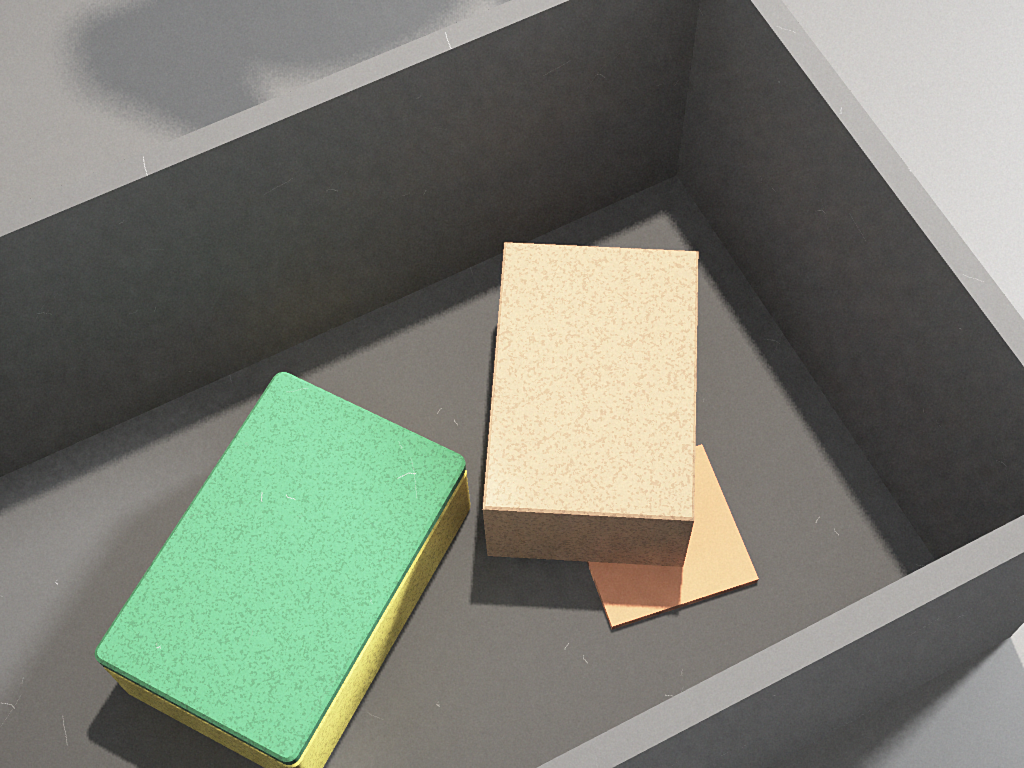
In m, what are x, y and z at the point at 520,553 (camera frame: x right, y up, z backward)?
(0.003, -0.052, -0.469)

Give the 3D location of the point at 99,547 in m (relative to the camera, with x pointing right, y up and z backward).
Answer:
(-0.130, -0.052, -0.482)

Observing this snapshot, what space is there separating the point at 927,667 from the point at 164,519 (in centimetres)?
23.8

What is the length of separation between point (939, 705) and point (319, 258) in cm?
23.2

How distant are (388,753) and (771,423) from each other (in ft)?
0.528

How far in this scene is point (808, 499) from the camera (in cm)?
48.4

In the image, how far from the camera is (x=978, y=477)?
422 mm

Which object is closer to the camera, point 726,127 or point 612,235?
point 726,127

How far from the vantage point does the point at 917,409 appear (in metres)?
0.439

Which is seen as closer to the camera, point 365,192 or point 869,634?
point 869,634

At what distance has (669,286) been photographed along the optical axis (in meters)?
0.469

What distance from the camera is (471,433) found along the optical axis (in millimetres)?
496

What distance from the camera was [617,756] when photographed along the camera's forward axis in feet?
1.091

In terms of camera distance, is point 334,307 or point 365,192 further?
point 334,307

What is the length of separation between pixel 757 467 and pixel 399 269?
0.133 meters

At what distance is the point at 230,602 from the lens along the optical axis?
0.434m

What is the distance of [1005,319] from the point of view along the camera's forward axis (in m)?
0.379
